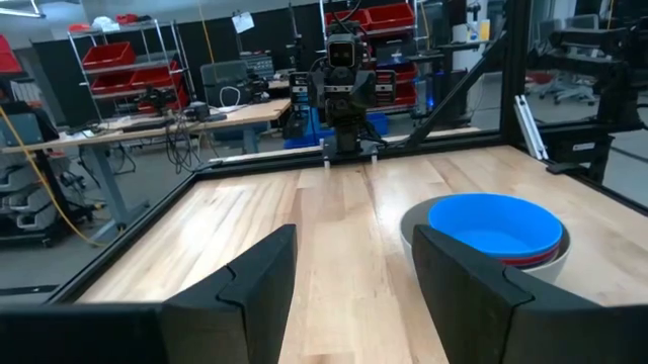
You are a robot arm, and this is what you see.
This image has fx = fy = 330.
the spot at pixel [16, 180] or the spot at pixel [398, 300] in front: the spot at pixel [398, 300]
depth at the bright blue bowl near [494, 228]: 36 cm
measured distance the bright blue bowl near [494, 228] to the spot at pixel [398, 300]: 14 cm
